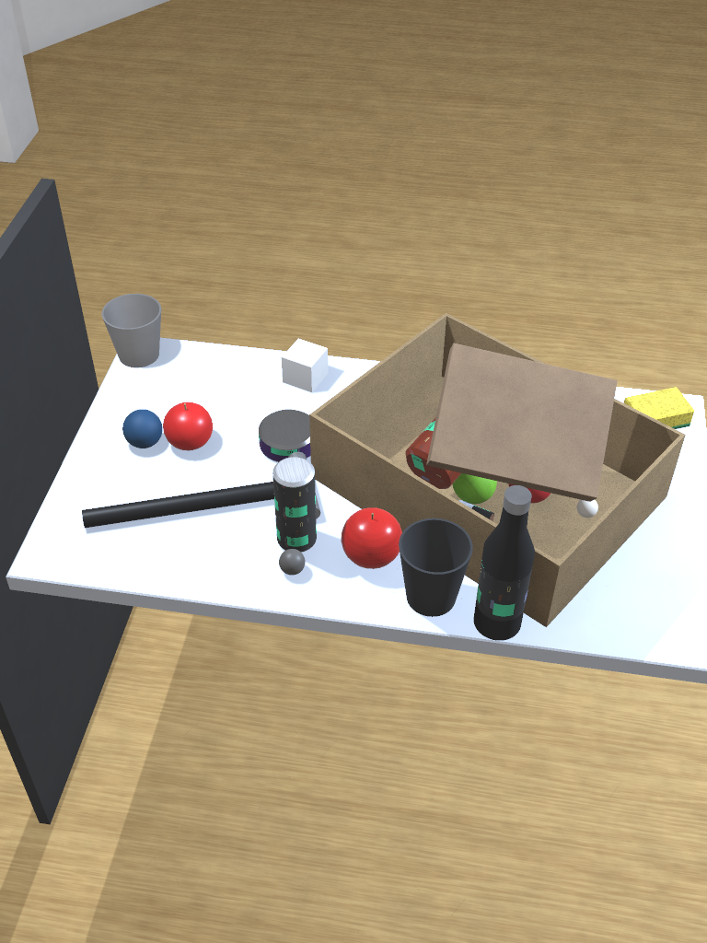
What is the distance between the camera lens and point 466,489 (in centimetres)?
146.6

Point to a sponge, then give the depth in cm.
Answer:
(664, 407), 161.2 cm

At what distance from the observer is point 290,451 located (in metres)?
1.55

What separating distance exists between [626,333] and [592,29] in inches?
75.44

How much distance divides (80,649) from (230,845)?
0.43 m

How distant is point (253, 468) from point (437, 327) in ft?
1.13

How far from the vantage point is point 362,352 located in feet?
9.30

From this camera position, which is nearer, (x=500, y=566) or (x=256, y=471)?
(x=500, y=566)

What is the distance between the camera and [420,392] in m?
1.68

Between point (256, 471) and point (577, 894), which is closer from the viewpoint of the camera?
point (256, 471)

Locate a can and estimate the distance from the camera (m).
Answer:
(295, 504), 1.380 m

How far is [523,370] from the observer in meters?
1.41

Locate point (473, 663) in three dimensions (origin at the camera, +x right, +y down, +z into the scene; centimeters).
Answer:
(23.7, 37.9, 215.5)

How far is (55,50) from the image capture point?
4079mm

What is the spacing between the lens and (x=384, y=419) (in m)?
1.63

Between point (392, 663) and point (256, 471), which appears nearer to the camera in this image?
point (256, 471)

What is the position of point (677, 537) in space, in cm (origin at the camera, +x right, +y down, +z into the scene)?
(43.8, 8.9, 147.6)

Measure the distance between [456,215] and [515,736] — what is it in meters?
1.79

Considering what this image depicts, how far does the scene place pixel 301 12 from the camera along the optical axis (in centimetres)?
433.2
